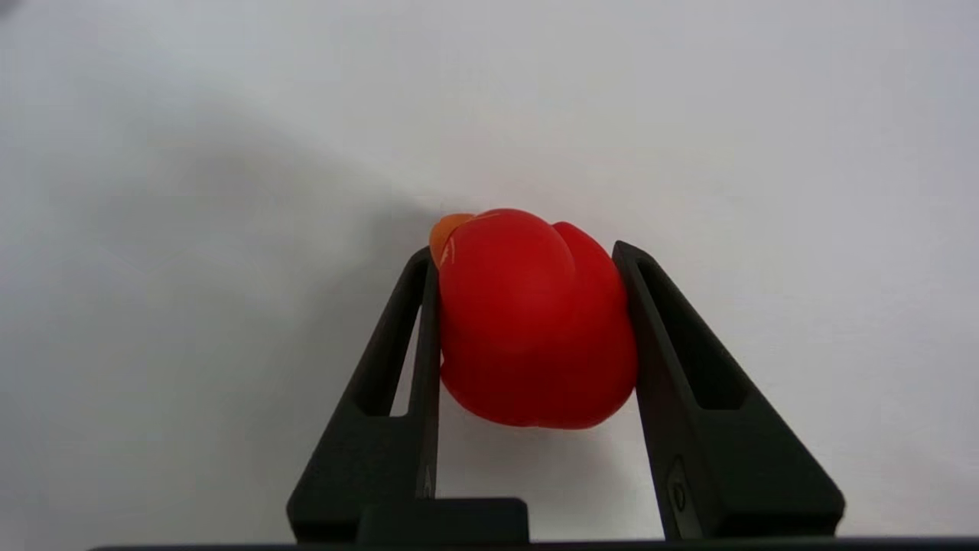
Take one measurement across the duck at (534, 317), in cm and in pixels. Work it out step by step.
Physical span: about 4.5 cm
Edges: (525, 211), (545, 427)
Span in pixels = sqrt((545 - 525)^2 + (427 - 211)^2) = 217 px
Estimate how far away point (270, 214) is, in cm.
15.0
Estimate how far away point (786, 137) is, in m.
0.156
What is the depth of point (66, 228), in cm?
14.9
